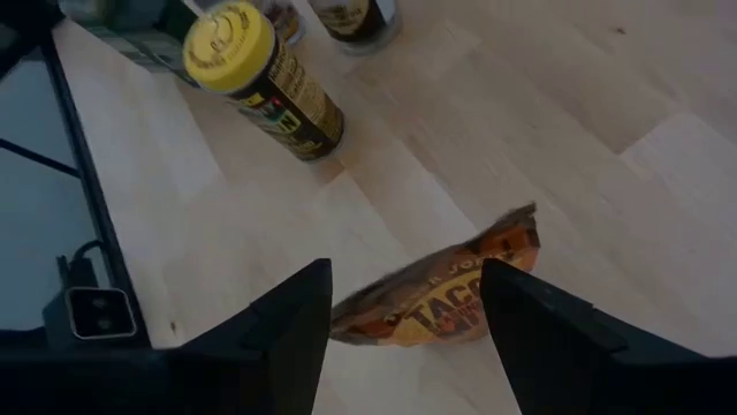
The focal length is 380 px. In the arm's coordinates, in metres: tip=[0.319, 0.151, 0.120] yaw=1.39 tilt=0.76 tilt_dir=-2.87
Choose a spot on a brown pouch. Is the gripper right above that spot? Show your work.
Brown pouch: at (418, 307)
Where the gripper would land: (415, 275)
Gap right in the image ≈ -0.007 m
Gap up in the image ≈ -0.008 m
Image right, in the arm's axes = (cos(yaw), sin(yaw)) = (cos(1.39), sin(1.39)) = (0.180, 0.984)
Image up, in the arm's axes = (-sin(yaw), cos(yaw)) = (-0.984, 0.180)
Move = gap right × image right + gap up × image up = -0.007 × (0.180, 0.984) + (-0.008) × (-0.984, 0.180) = (0.007, -0.008) m
New position = tip + move = (0.319, 0.151) + (0.007, -0.008) = (0.326, 0.143) m
Distance to move = √(0.007² + (-0.008)²) = 0.011 m
Lined up (within 0.02 m)? 0.011 < 0.02, so yes
